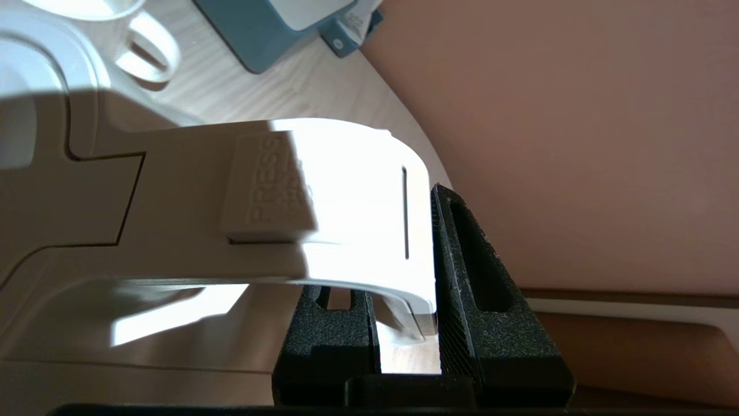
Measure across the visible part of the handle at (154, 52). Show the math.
Actual size ≈ 3.6 cm
Edges: (132, 39), (177, 67)
Size in pixels = √((177 − 132)² + (67 − 39)²) = 53 px
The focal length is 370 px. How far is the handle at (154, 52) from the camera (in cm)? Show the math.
Depth = focal length × actual size ÷ size in pixels = 370 × 3.6 ÷ 53 = 25.1 cm
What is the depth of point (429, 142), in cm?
56.7
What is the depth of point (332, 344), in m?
0.076
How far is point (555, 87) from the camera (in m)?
0.427
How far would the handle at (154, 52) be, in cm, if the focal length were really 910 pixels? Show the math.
Depth = focal length × actual size ÷ size in pixels = 910 × 3.6 ÷ 53 = 61.8 cm
